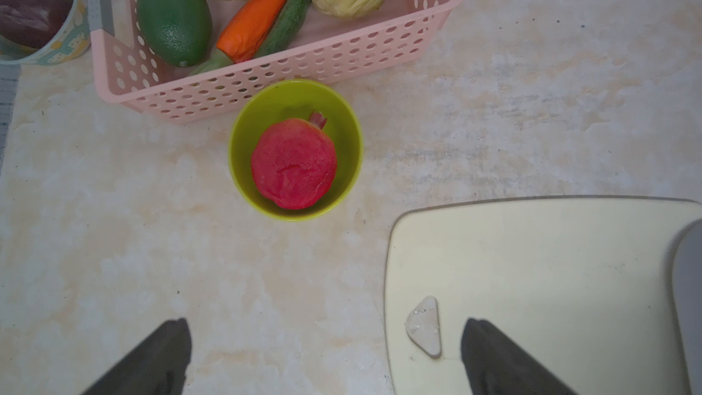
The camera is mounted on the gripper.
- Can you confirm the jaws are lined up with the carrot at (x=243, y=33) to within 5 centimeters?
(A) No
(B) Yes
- A
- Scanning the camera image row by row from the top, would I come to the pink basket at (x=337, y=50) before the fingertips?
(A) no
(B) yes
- B
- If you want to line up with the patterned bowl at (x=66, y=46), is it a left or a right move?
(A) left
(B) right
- A
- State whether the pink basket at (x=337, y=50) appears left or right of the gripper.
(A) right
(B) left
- A
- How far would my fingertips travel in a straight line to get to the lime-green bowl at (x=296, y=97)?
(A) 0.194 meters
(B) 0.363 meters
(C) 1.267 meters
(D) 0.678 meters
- A
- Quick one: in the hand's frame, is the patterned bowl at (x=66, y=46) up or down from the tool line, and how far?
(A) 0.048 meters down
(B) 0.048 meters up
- B
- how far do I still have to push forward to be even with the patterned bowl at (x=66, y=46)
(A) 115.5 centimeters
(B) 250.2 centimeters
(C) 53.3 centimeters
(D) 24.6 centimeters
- D
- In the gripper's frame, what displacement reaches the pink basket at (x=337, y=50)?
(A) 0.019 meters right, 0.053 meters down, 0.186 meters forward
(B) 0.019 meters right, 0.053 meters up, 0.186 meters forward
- B
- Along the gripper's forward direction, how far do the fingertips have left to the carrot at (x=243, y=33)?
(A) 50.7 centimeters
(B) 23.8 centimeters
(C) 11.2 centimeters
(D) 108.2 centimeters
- B
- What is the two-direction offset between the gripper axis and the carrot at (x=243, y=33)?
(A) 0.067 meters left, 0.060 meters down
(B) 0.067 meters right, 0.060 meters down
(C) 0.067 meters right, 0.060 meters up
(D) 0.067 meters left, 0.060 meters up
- D
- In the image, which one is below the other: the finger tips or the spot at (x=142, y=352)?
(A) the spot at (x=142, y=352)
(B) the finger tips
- A
